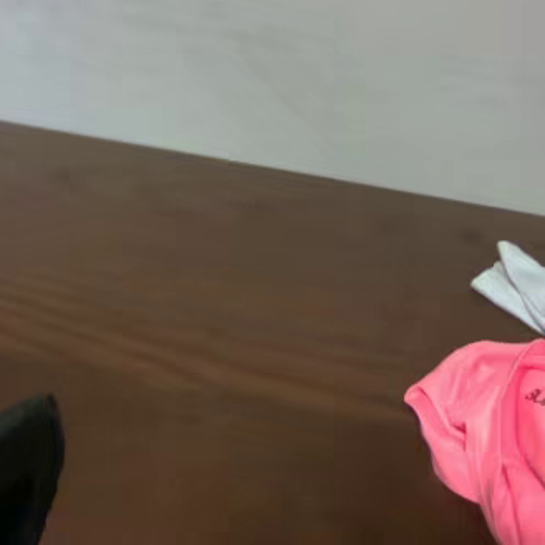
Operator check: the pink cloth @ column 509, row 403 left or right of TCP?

Right for the pink cloth.

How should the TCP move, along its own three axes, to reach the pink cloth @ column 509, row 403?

Go 0.095 meters to the right, 0.126 meters down and 0.155 meters forward.

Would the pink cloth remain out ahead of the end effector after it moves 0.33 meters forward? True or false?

false

